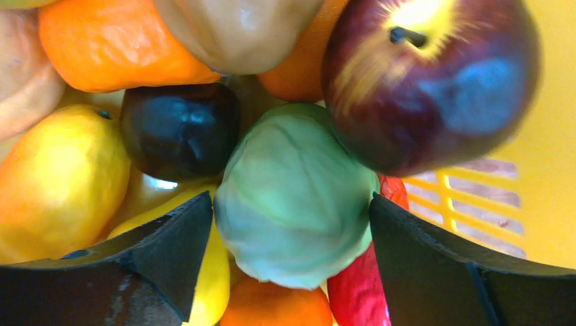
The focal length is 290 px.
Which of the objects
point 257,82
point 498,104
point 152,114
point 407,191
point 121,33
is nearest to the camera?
point 498,104

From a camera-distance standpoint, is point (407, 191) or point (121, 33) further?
point (407, 191)

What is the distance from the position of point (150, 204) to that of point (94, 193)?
4.5cm

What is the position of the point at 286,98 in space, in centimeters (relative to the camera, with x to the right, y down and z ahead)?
(-0.3, -3.5, 15.3)

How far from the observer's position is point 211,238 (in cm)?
16.4

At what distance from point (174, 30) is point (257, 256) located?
0.10 m

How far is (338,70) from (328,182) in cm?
4.8

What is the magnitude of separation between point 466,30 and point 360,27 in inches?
1.21

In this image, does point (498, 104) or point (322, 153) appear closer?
point (498, 104)

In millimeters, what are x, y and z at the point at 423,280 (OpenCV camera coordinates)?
(40, 35, 90)

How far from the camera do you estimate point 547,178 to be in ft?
0.39

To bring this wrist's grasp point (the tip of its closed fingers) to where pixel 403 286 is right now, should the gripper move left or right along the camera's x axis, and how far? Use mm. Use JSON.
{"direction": "right", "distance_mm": 41}

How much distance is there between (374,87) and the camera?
91 millimetres

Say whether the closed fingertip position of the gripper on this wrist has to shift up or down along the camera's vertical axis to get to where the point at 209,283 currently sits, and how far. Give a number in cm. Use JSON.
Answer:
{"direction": "down", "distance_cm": 4.5}

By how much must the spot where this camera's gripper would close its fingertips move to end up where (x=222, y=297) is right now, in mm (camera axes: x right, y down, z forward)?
(-37, 55, 10)

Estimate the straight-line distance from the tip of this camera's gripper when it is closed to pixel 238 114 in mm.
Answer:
54

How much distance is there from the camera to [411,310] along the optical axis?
0.322 feet

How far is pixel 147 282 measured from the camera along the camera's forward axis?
0.270 ft

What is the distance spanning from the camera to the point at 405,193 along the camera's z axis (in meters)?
0.20

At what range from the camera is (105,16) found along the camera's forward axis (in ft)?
0.36

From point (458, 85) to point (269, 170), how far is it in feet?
0.25

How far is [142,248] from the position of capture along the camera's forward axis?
0.08m

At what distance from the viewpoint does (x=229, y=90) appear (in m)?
0.16

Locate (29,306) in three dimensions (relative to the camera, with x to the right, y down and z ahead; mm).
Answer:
(-44, 24, 49)

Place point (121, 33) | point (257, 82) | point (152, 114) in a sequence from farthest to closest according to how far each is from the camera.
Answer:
point (257, 82) → point (152, 114) → point (121, 33)

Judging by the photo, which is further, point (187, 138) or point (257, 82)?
point (257, 82)

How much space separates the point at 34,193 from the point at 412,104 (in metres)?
0.15
